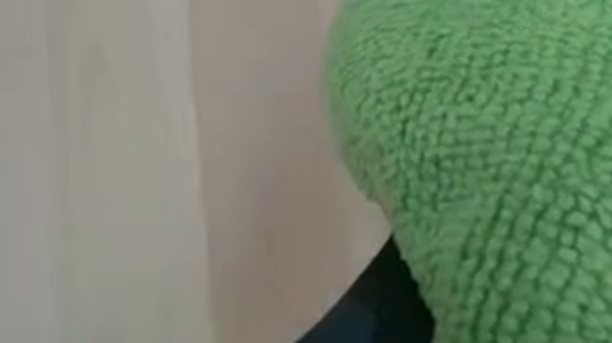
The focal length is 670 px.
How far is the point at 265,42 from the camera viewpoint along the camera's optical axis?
24.7 cm

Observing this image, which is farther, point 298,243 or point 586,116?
point 298,243

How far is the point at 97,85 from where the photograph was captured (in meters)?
0.235

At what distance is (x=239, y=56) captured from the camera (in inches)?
9.62

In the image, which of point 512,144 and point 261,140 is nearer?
point 512,144

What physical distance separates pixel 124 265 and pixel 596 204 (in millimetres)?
179

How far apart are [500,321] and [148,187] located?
17.8 centimetres

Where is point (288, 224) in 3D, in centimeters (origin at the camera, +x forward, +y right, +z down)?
(23.6, -0.5, 1.8)

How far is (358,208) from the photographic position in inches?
9.46

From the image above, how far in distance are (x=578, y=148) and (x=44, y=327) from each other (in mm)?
188

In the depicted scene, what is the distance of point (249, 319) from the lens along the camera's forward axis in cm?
22.8

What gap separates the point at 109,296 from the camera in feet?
0.735

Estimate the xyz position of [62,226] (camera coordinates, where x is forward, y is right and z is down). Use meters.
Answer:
(0.226, -0.077, 0.017)

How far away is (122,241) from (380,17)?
0.498ft

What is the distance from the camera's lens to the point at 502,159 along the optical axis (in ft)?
0.266

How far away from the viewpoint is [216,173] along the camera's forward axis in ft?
0.773
